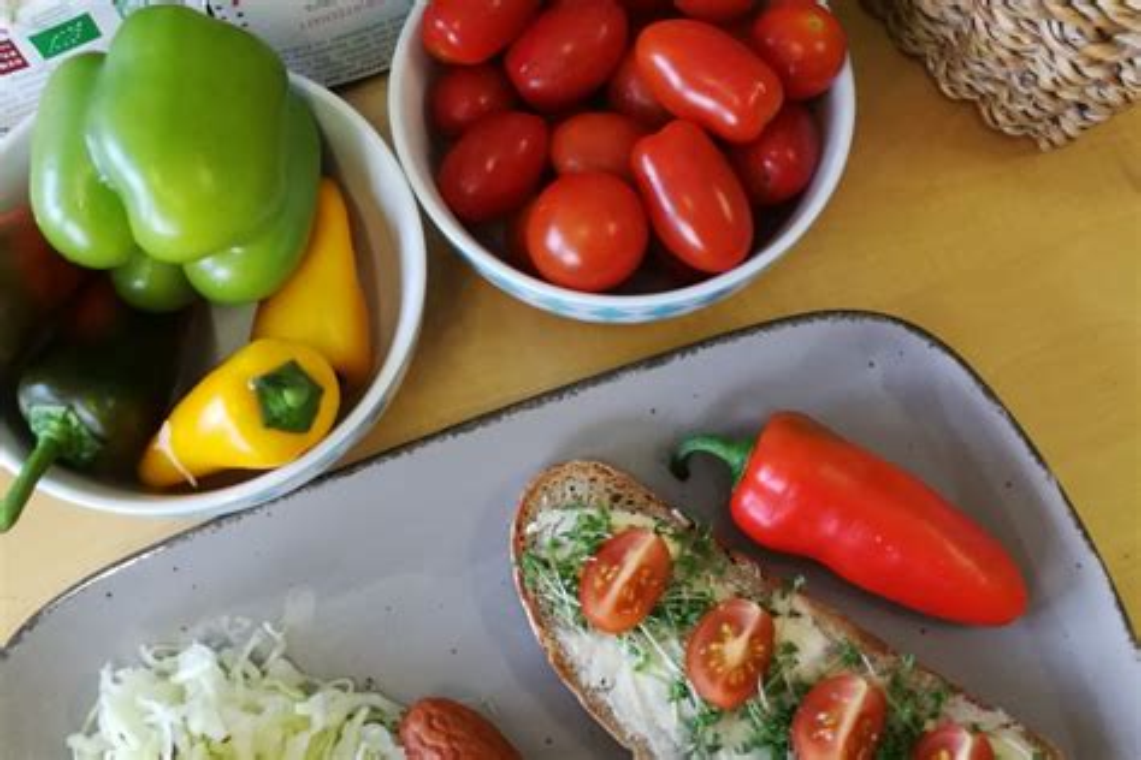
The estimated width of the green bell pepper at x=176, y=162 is 0.07 m.
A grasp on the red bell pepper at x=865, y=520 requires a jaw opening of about 0.03 m.
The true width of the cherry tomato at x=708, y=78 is 0.02 m.
